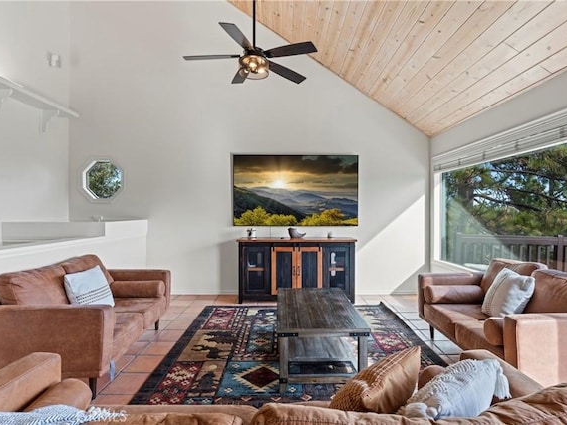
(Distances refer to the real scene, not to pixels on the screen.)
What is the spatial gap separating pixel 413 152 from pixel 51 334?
485 centimetres

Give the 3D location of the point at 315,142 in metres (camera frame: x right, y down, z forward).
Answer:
(0.48, -1.05, 5.12)

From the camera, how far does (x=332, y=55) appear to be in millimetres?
4605

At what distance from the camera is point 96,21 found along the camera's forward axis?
5.06m

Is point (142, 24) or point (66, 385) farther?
point (142, 24)

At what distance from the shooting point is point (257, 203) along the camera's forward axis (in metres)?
5.12

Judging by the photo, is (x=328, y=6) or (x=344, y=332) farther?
(x=328, y=6)

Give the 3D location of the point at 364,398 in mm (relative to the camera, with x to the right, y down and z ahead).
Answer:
(225, 518, 944)

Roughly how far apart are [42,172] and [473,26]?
17.2ft

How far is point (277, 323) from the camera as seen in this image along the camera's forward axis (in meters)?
2.52

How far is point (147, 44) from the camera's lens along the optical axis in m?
5.08

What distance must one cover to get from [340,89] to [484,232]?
9.22 feet

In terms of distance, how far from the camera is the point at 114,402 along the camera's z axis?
231cm

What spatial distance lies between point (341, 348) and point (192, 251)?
3.05m

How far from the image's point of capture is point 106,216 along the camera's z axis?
5.13 meters

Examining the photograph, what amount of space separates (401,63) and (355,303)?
3095 mm

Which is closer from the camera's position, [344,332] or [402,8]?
[344,332]

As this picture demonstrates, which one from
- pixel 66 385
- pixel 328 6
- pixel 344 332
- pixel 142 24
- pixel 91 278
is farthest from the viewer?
pixel 142 24

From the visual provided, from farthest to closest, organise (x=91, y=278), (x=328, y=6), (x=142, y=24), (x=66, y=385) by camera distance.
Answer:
(x=142, y=24)
(x=328, y=6)
(x=91, y=278)
(x=66, y=385)

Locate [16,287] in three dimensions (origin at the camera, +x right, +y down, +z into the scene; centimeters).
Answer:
(-184, 52, 239)

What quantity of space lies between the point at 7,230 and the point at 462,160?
5.51m

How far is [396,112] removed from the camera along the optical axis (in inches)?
199

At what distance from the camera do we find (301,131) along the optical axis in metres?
5.12
